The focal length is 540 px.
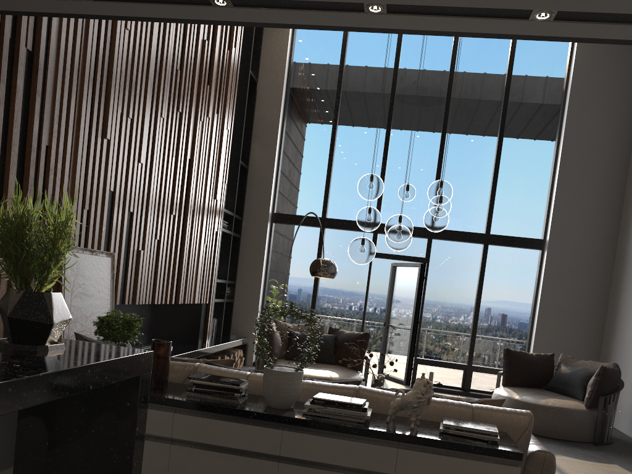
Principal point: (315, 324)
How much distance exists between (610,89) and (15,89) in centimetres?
784

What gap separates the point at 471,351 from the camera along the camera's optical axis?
8.43 m

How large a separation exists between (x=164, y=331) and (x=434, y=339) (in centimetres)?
421

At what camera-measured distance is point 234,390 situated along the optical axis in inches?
112

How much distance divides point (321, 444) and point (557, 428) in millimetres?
4284

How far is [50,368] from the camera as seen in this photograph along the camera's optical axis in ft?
3.03

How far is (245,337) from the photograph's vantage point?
343 inches

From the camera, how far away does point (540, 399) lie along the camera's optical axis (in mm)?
6239

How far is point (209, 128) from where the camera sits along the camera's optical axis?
252 inches

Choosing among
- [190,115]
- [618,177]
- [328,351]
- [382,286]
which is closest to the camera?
[190,115]

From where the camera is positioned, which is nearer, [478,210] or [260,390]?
[260,390]

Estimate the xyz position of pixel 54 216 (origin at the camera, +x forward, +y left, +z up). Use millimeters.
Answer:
(1083, 524, 217)

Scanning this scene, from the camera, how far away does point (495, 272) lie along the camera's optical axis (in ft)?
27.6

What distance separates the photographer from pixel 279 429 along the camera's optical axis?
2.70m

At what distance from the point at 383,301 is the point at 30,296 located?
82.5 ft

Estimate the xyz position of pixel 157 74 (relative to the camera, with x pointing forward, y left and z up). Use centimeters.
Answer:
(500, 147, 232)

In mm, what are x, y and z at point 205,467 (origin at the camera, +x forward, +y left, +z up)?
(2768, 565, -731)

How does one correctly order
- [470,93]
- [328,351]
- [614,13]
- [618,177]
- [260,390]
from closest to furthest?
[614,13] < [260,390] < [328,351] < [618,177] < [470,93]

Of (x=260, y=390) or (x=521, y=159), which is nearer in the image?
(x=260, y=390)

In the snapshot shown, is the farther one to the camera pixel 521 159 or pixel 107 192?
pixel 521 159

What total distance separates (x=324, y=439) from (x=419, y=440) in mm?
459

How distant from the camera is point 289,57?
8.63m

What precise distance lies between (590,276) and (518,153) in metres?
2.16
